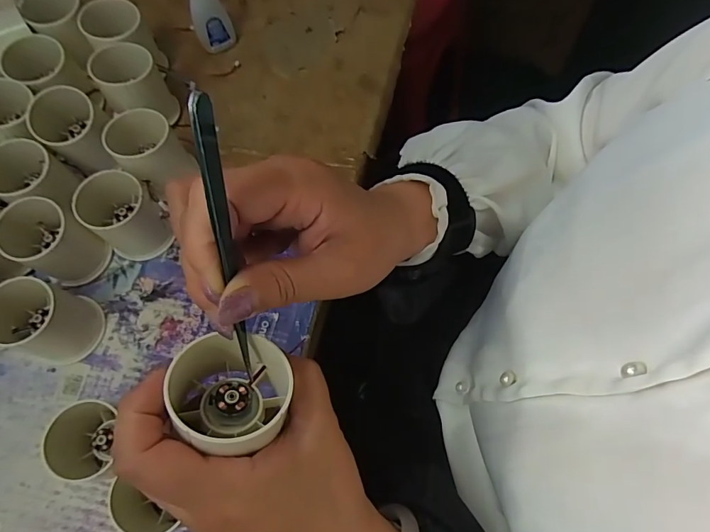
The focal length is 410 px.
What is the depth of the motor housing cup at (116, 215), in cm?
33.3
